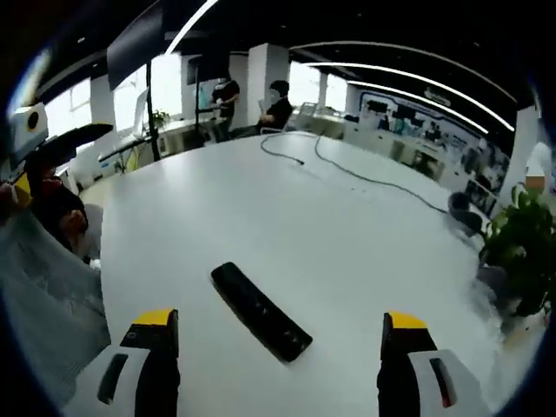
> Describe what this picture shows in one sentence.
A wide-angle view of an office shows a slim black remote lying on a white table between two gripper fingers, with people, windows and desks in the background.
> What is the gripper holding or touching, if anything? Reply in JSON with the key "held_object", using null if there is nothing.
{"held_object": null}
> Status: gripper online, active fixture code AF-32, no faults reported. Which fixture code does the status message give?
AF-32
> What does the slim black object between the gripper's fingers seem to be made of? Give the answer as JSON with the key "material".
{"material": "plastic"}
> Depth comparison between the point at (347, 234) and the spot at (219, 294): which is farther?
point at (347, 234)
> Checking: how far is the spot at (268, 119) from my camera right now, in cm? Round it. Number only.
193
